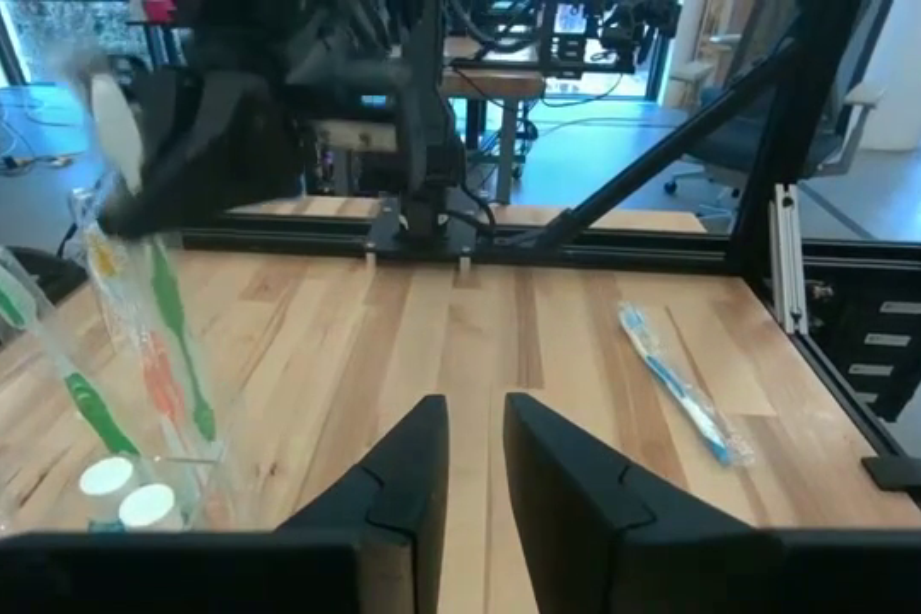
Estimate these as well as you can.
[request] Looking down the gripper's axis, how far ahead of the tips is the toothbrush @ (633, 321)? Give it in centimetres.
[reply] ~38.5 cm.
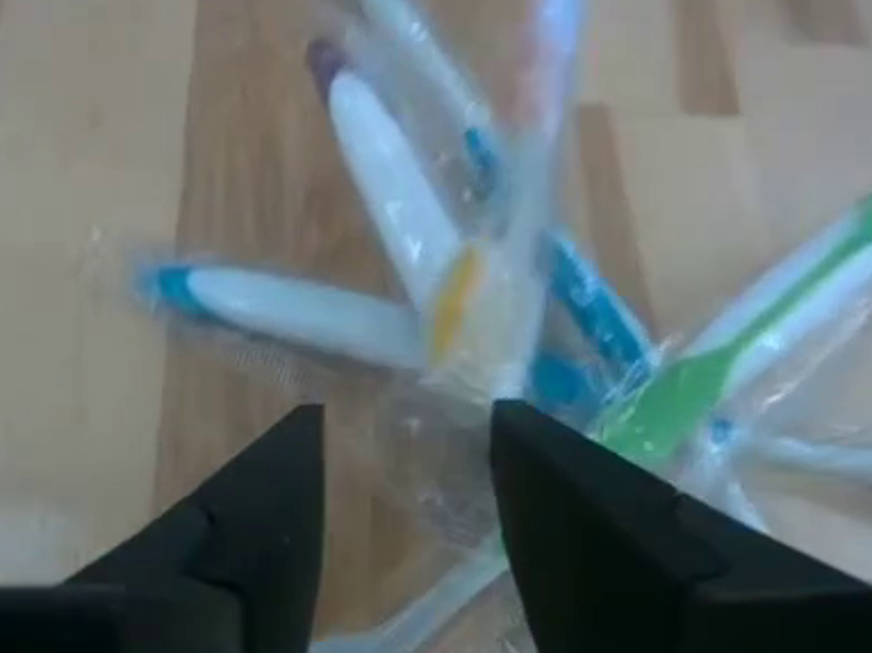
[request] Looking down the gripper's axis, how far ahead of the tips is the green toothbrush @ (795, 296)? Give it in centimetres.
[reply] ~4.4 cm.
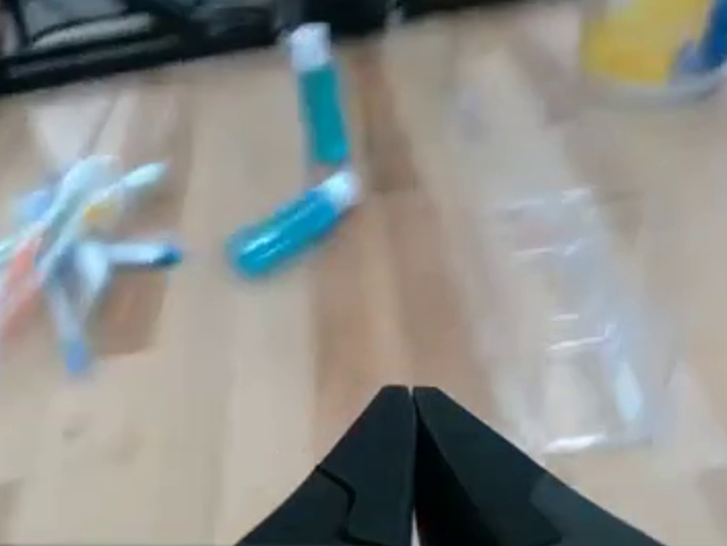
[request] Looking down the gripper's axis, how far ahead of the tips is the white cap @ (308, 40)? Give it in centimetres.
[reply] ~36.3 cm.
